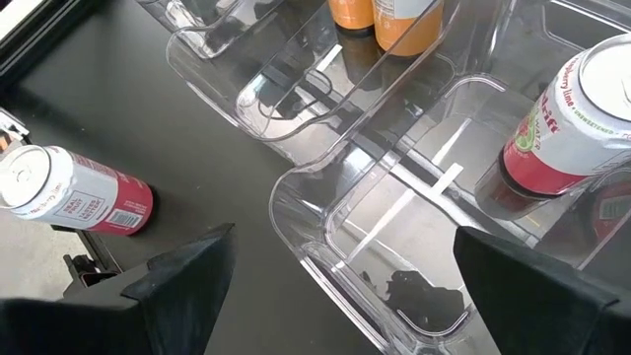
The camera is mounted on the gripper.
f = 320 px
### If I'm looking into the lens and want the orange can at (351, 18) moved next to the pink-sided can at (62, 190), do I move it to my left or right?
right

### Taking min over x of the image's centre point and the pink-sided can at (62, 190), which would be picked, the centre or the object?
the object

